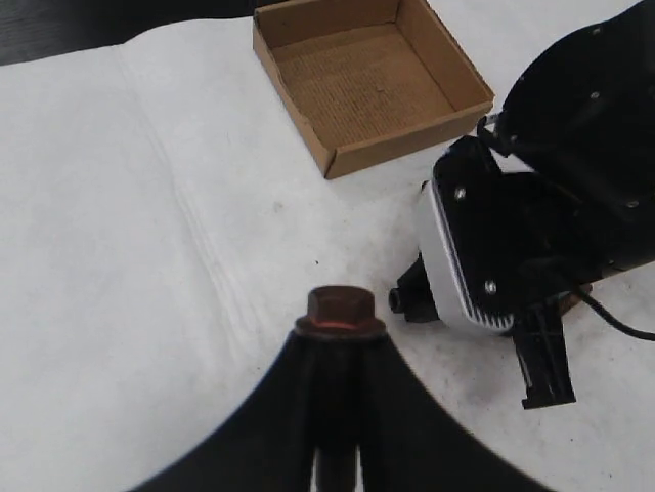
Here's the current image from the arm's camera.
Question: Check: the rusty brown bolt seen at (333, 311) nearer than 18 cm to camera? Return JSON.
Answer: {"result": true}

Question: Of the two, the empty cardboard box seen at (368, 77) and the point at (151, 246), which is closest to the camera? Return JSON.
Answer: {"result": "point at (151, 246)"}

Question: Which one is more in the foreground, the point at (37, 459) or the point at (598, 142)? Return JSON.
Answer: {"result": "point at (598, 142)"}

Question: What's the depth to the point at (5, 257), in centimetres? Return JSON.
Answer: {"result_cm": 33.2}

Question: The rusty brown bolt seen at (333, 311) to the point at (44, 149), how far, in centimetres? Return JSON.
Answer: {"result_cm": 34.4}

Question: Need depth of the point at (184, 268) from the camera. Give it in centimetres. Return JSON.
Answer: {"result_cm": 34.9}

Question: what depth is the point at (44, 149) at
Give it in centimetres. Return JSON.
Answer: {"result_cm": 37.2}

